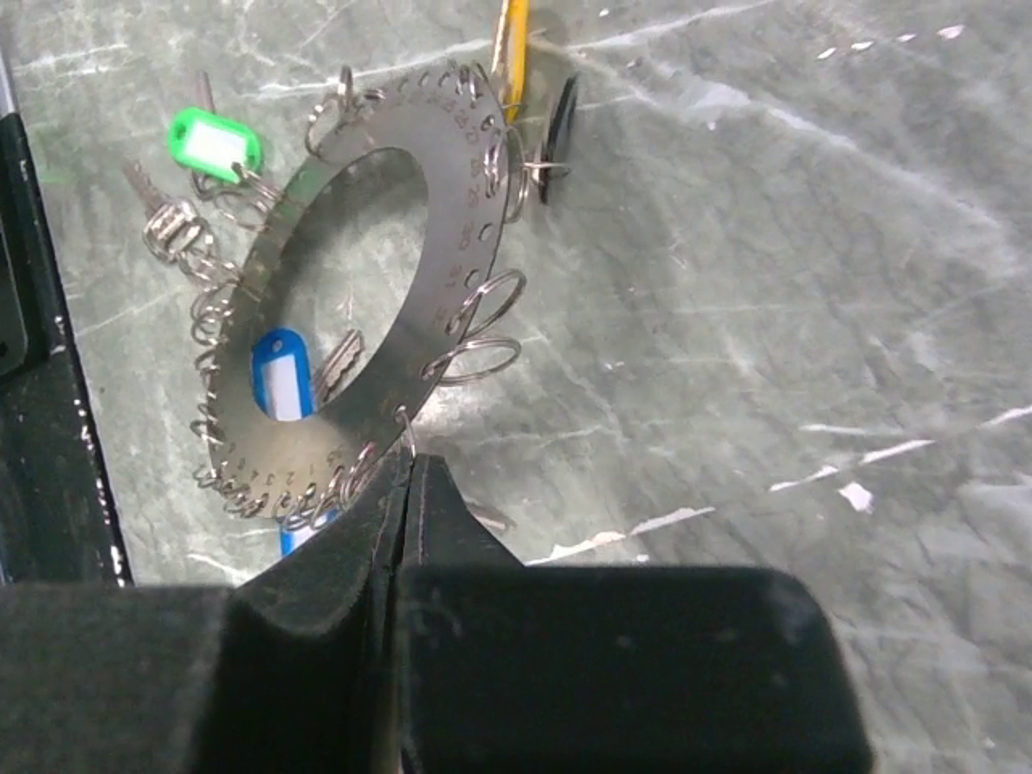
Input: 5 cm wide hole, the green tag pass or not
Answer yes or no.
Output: yes
